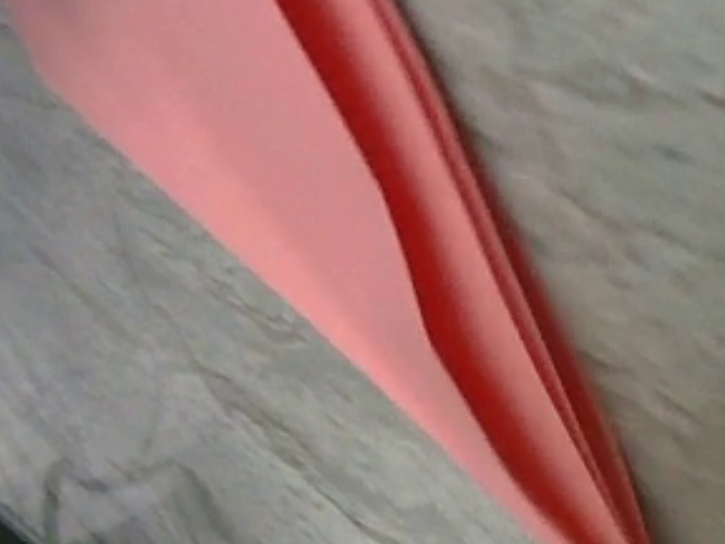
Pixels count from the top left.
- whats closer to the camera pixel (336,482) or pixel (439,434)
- Pixel (439,434) is nearer the lens.
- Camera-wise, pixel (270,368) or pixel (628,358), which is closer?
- Pixel (628,358).
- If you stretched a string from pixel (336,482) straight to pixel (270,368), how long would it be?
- They're about 1.9cm apart.
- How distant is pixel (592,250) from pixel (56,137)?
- The distance is about 12.4cm.
